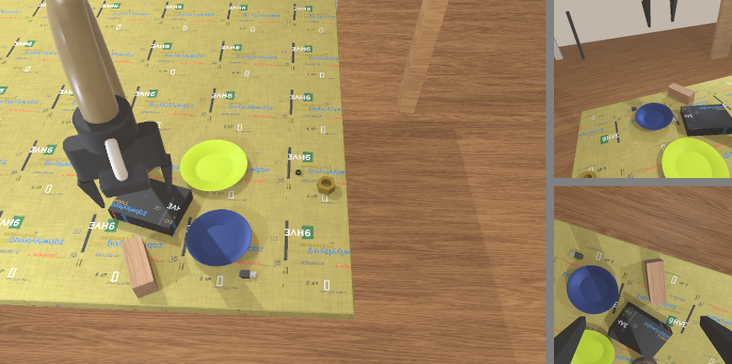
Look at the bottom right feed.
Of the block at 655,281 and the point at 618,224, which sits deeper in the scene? the point at 618,224
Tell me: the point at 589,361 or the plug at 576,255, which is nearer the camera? the plug at 576,255
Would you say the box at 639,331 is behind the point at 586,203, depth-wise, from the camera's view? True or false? false
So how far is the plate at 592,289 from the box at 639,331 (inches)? 7.0 inches
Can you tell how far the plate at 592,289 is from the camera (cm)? 43.5 centimetres
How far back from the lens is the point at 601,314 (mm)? 461 millimetres
